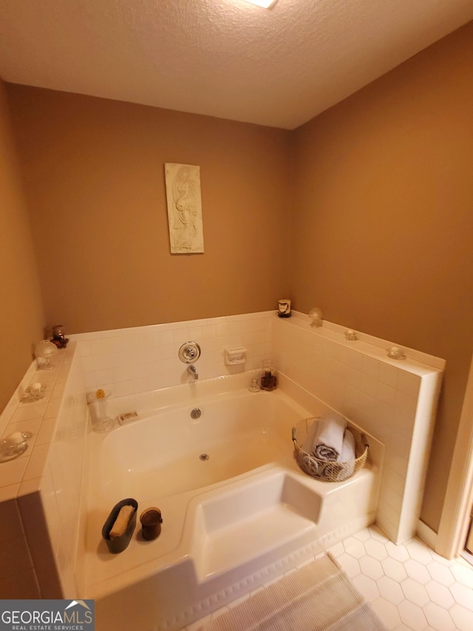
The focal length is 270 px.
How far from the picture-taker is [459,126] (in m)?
1.12

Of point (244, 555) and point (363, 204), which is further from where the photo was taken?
point (363, 204)

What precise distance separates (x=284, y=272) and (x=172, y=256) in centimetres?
95

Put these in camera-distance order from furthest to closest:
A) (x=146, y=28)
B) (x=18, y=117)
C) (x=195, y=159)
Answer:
(x=195, y=159), (x=18, y=117), (x=146, y=28)

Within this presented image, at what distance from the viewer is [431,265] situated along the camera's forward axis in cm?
127

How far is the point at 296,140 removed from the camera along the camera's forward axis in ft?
6.81

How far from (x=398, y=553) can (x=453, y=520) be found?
32 centimetres

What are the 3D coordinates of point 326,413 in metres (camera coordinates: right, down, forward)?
(0.56, 0.61, 1.70)

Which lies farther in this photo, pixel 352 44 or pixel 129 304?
pixel 129 304

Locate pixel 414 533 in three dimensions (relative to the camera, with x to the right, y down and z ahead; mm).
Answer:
(945, 1159, 1441)

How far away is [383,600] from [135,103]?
2.85 m

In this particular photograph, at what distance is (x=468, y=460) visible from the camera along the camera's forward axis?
1.19 m

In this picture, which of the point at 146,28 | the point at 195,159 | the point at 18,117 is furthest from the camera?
the point at 195,159

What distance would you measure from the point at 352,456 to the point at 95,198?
206 cm

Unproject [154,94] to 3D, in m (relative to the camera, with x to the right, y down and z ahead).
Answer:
(-0.47, -1.26, 1.55)

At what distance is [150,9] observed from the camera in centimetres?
100

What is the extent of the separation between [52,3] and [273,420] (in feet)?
8.14

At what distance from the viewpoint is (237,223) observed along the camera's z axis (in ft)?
6.75

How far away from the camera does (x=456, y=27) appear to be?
1.09 meters

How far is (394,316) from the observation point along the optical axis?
1.47 m

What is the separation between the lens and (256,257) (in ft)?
7.16

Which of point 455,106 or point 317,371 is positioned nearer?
point 455,106

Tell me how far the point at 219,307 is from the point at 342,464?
1300mm
